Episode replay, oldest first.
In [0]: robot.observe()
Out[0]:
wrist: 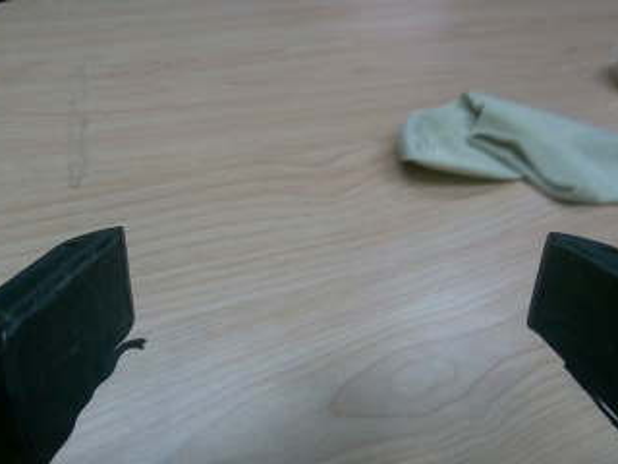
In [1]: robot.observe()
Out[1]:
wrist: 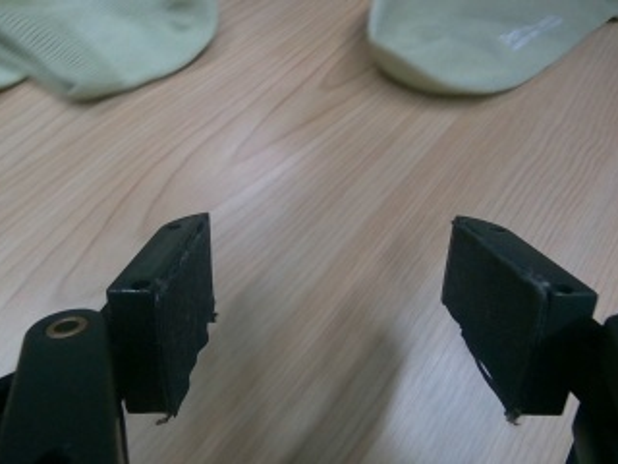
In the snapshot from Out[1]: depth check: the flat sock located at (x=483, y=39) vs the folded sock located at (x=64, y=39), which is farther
flat sock
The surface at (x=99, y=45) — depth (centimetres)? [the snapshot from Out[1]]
14.5
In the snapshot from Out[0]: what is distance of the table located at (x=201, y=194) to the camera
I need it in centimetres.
19.7
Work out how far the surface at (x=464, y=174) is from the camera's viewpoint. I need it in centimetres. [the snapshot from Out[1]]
15.0
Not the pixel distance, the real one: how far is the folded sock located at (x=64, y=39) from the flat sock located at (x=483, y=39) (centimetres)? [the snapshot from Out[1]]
17.1
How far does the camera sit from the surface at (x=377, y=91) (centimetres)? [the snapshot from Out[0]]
29.0
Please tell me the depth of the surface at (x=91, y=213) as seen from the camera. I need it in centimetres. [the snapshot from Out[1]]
12.0
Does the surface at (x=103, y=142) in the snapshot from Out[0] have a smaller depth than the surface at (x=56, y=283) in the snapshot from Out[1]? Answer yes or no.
No
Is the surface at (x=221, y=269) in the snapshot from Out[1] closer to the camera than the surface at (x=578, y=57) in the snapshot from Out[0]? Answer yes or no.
Yes
